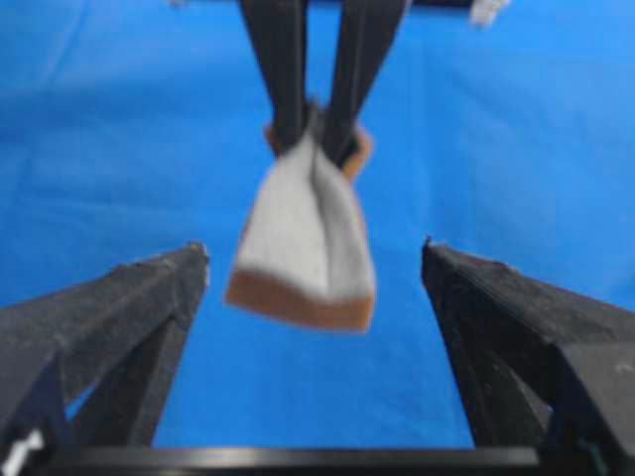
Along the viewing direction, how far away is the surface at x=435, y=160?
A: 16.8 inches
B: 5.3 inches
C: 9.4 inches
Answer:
A: 16.8 inches
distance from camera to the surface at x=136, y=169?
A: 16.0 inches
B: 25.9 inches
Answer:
A: 16.0 inches
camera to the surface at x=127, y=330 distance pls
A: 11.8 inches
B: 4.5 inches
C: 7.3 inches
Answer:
B: 4.5 inches
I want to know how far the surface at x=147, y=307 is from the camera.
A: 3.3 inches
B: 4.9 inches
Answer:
B: 4.9 inches
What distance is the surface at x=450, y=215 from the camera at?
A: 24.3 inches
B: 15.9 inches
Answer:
B: 15.9 inches
